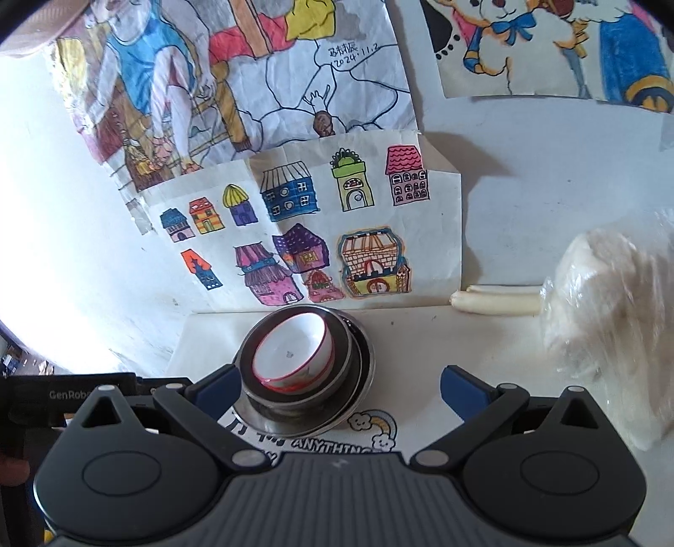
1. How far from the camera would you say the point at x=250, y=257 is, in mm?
Approximately 385 millimeters
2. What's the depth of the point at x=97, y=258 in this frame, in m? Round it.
Approximately 0.46 meters
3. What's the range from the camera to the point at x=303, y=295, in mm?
Approximately 419 millimeters
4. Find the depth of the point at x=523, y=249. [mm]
Approximately 297 millimeters
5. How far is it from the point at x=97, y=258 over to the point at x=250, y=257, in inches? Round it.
Approximately 14 inches
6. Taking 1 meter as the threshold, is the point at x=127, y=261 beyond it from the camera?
No
